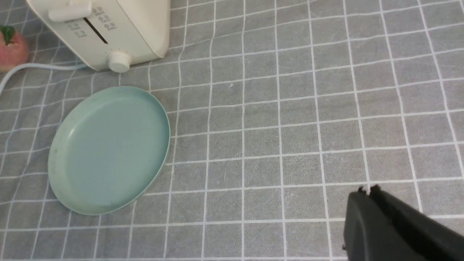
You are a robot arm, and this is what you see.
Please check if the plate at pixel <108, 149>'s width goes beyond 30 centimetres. no
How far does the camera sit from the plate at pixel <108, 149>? around 48.0 centimetres
